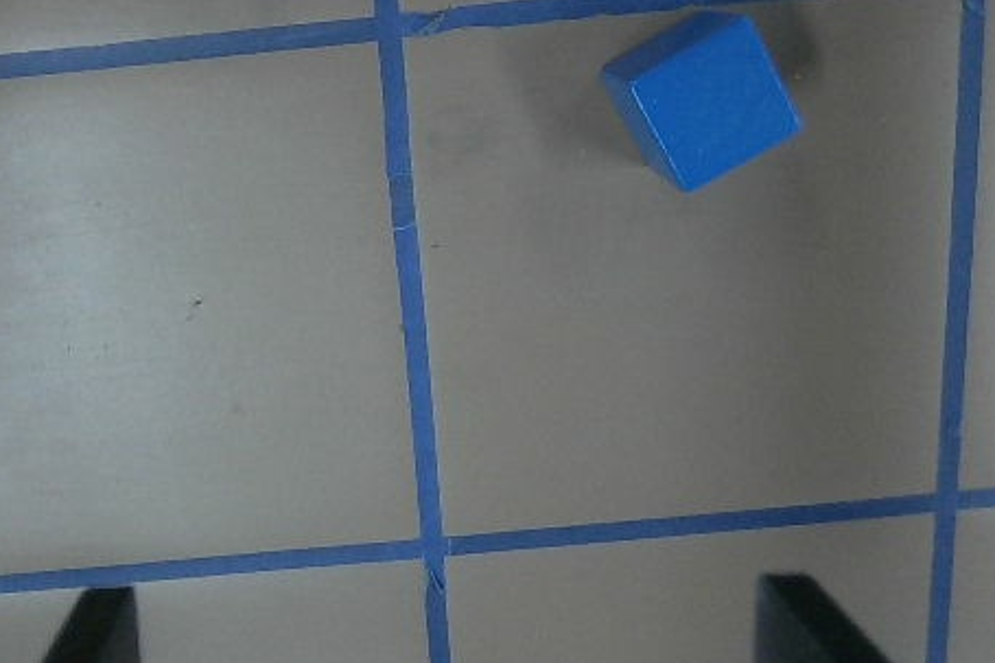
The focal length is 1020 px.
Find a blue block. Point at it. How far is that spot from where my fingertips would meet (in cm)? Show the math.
Where the fingertips would meet: pixel (440, 602), depth ≈ 16.0 cm
Blue block: pixel (703, 103), depth ≈ 37.0 cm
Ahead = object depth - fingertip depth = 37.0 - 16.0 = 21.0 cm
Right of the fingertips ≈ 11.1 cm
Down from the fingertips ≈ -10.6 cm
Total distance = sqrt(ahead^2 + right^2 + down^2) = sqrt(21.0^2 + 11.1^2 + (-10.6)^2) = 26.0 cm
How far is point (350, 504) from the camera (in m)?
0.468
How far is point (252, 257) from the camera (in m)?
0.439
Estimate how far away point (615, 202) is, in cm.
43.2
